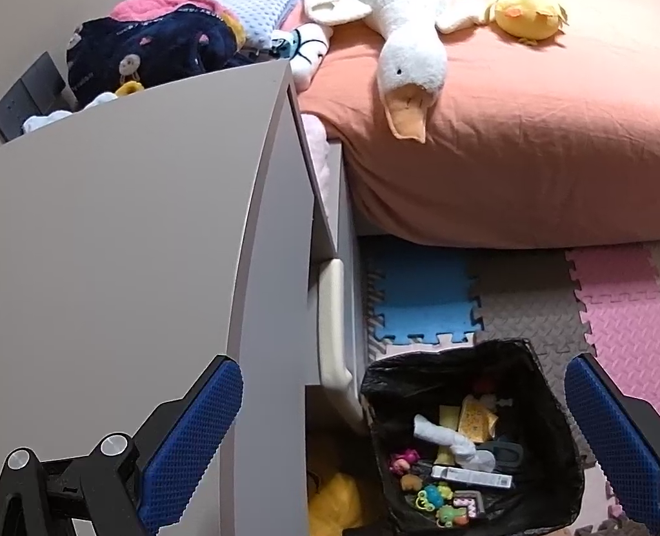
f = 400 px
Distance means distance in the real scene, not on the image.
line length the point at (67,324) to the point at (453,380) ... 73.9 cm
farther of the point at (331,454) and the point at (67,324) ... The point at (331,454)
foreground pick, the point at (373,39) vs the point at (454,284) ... The point at (373,39)
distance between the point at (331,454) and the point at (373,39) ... 96.0 cm
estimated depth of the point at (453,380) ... 78.4 cm
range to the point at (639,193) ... 74.7 cm
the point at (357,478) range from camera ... 77.2 cm
